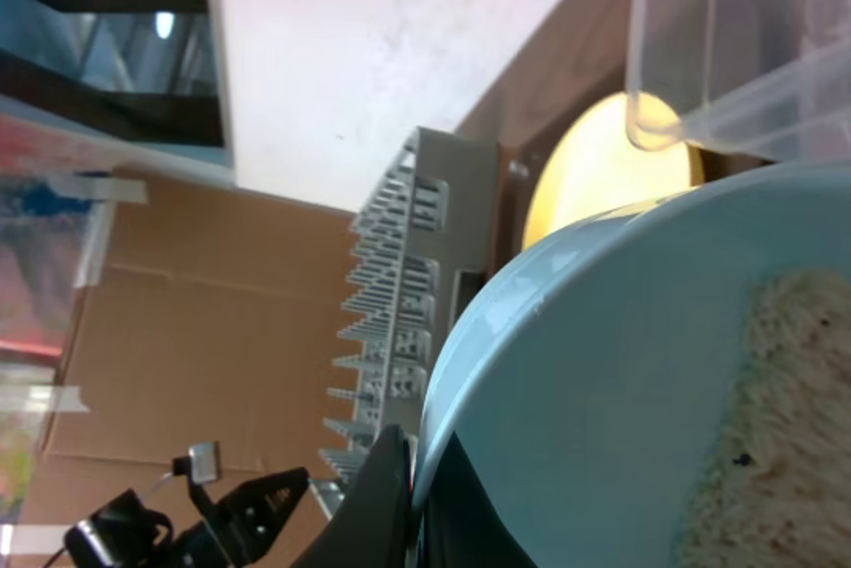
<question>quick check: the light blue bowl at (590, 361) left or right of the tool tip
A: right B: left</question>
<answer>A</answer>
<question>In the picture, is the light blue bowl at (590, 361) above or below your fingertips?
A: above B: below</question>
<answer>A</answer>
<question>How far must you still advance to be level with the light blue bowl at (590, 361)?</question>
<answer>1.9 cm</answer>
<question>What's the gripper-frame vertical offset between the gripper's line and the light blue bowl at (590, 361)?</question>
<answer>1.1 cm up</answer>
